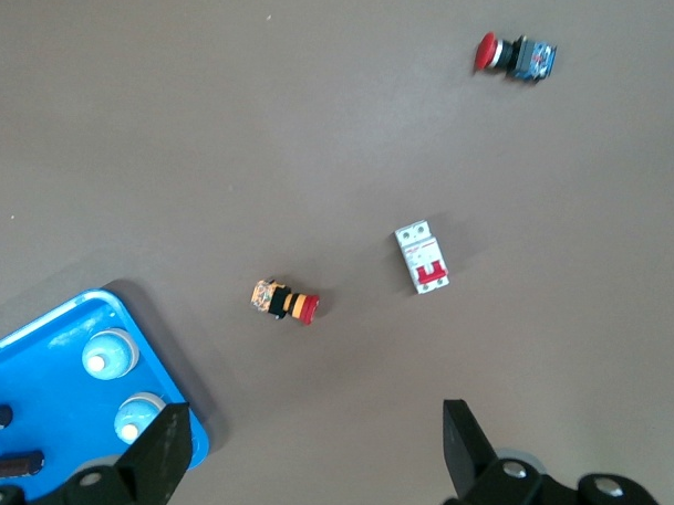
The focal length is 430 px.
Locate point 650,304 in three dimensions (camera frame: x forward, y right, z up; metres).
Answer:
(0.522, 0.392, -0.065)

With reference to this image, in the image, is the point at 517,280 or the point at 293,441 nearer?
the point at 517,280

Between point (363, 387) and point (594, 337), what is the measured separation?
30.1 centimetres

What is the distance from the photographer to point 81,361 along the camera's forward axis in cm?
56.8

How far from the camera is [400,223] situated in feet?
1.711

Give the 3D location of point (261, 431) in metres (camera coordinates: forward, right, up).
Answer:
(0.575, -0.101, -0.241)

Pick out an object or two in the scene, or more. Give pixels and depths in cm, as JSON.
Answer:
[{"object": "tray", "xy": [156, 364], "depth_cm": 53.3}, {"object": "capacitor", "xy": [13, 465], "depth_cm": 56.3}, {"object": "bell", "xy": [109, 355], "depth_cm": 52.2}]

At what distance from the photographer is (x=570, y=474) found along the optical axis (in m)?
0.564

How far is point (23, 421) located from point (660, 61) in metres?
0.920

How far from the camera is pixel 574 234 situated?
1.684 feet

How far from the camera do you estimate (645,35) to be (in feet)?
1.556

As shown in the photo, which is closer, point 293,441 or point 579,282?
point 579,282

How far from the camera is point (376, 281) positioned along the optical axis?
0.534m

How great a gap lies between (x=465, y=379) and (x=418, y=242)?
0.207 m

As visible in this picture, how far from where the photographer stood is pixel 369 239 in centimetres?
52.6

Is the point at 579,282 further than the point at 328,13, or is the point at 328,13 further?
the point at 579,282

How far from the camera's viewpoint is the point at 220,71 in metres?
0.504

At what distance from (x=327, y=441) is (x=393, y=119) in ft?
1.391
